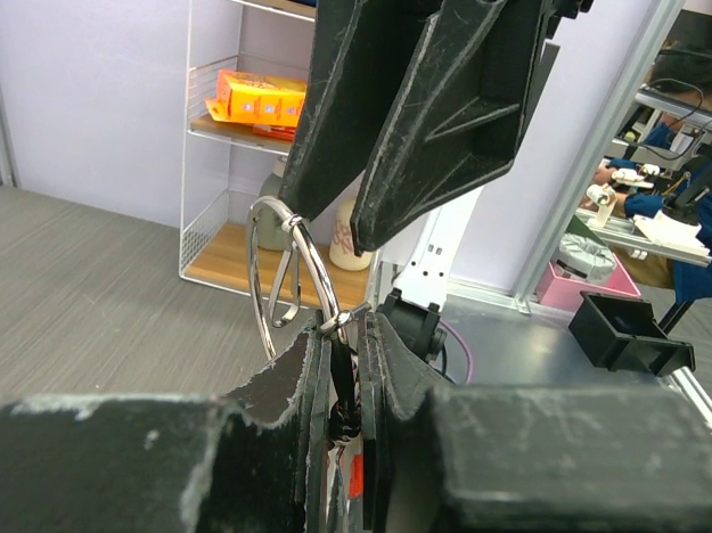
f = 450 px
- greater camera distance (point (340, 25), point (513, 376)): point (513, 376)
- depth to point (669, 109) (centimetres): 84.8
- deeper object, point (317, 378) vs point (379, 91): point (379, 91)
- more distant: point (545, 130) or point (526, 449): point (545, 130)
